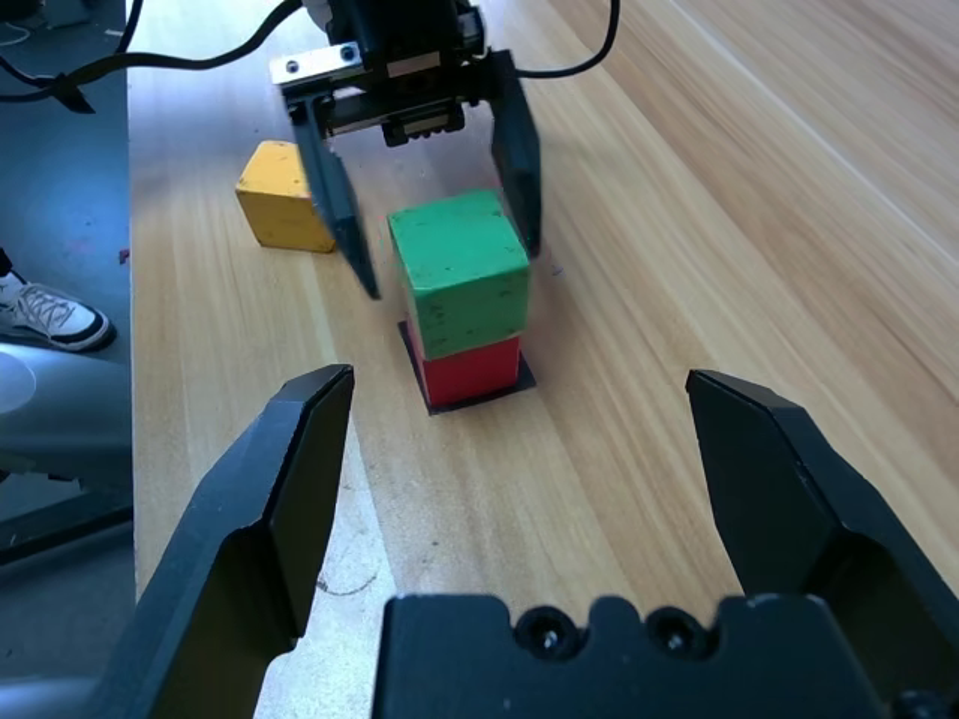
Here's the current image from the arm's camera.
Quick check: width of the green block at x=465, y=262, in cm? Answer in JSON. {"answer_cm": 4.1}
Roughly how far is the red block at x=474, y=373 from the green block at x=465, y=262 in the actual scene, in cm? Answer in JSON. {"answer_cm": 5.8}
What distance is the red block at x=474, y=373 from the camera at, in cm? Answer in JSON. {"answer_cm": 24.3}
